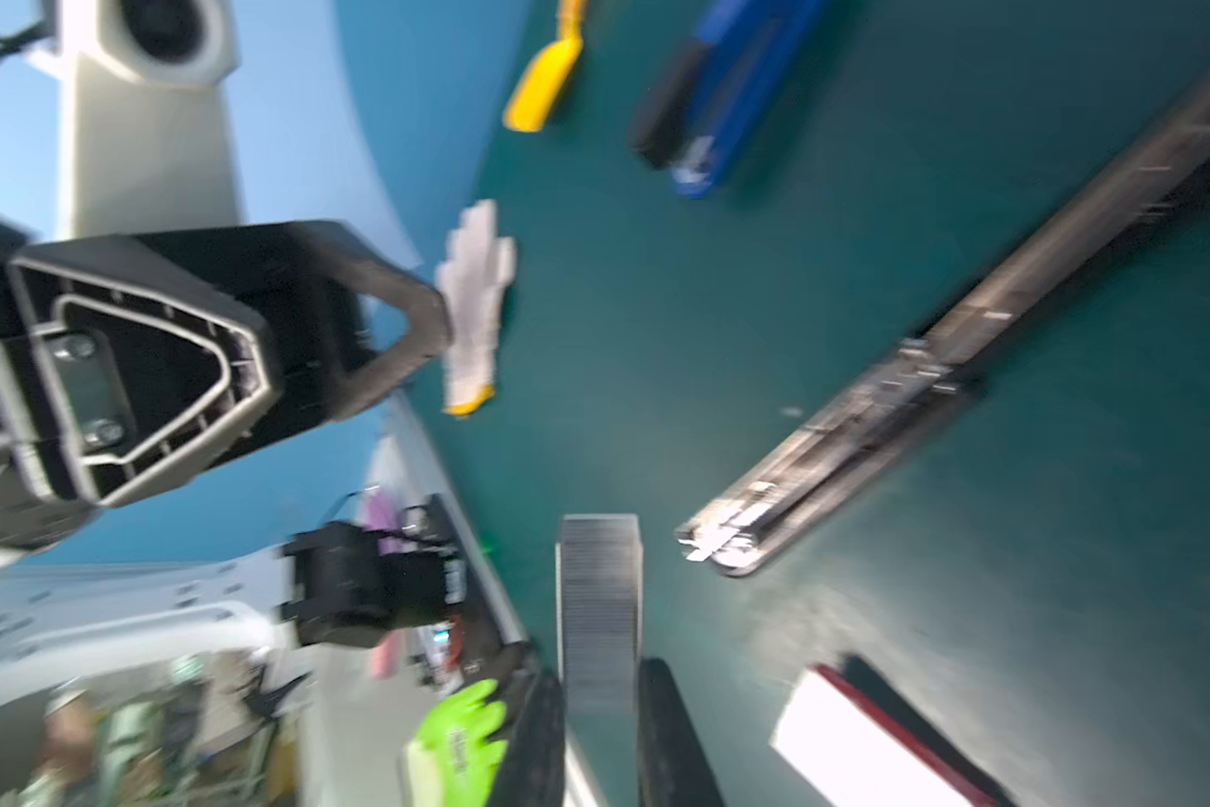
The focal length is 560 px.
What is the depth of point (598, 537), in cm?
8.1
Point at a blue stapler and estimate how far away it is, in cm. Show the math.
Pixel: (697, 116)
Edges: (705, 16), (786, 69)
Size in pixels = √((786 − 705)² + (69 − 16)²) = 97 px
Real size ≈ 5.4 cm
Distance from the camera = focal length × real size / size in pixels = 560 × 5.4 / 97 = 31.2 cm
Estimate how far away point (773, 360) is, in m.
0.298
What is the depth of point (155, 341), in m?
0.140
